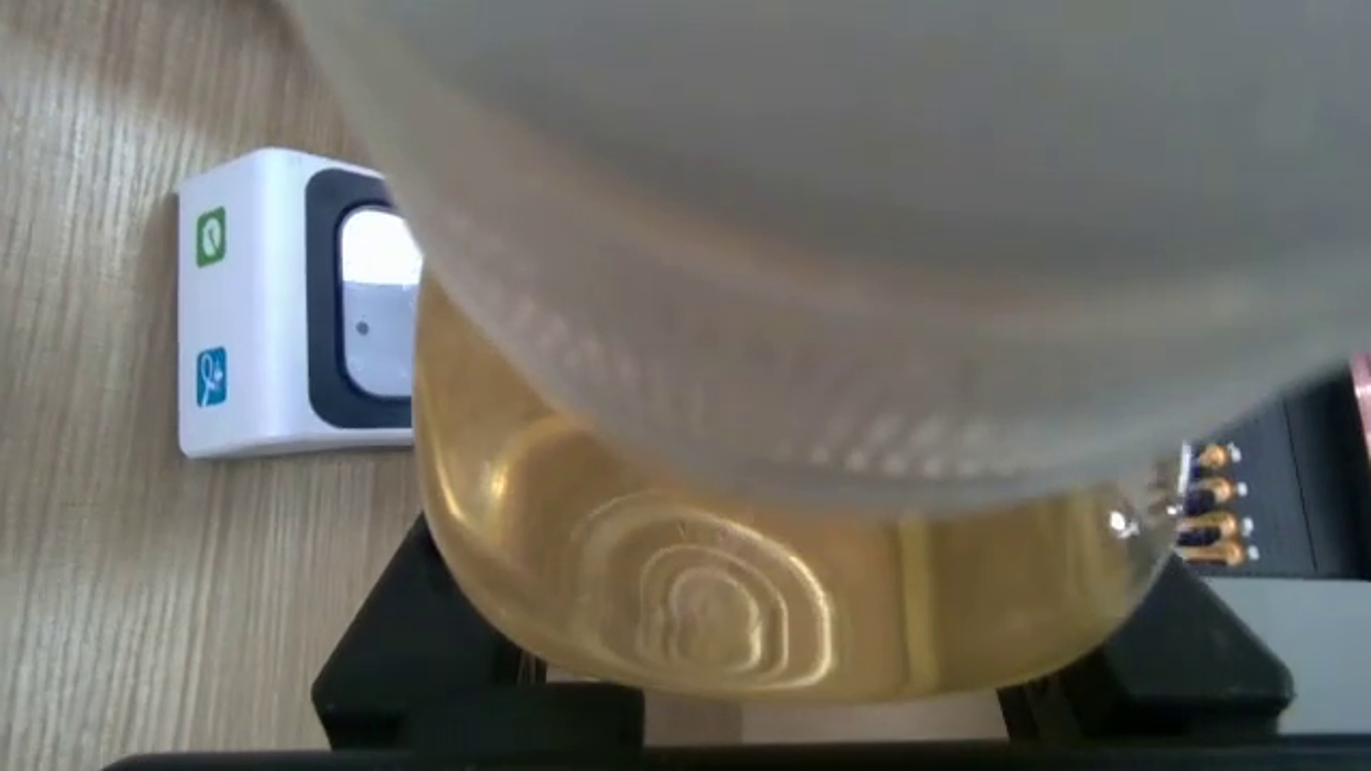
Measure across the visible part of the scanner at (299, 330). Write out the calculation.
True size ~ 9.3 cm
Opposite edges: (299, 153), (299, 450)
Size in the image = 450 - 153 = 297 px
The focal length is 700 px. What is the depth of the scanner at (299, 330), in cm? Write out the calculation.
Depth = focal length * true size / size in the image = 700 * 9.3 / 297 = 21.9 cm
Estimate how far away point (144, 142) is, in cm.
23.1
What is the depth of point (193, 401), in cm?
21.9
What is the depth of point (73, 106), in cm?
21.7
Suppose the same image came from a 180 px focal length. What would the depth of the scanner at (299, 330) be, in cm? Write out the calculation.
Depth = focal length * true size / size in the image = 180 * 9.3 / 297 = 5.6 cm
